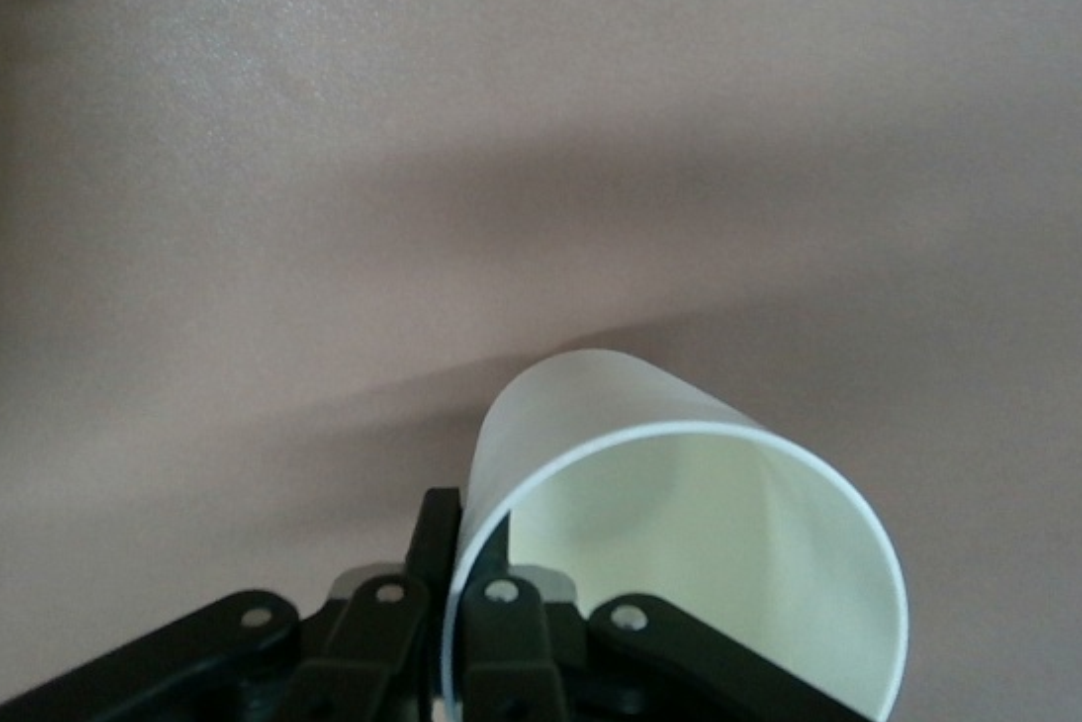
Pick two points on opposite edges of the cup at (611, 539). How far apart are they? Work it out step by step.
Actual size ~ 7.0 cm
Opposite edges: (460, 543), (885, 533)
Size in pixels = sqrt((885 - 460)**2 + (543 - 533)**2) = 425 px
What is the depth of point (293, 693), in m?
0.088
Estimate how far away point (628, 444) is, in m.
0.201
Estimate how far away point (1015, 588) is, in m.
0.239
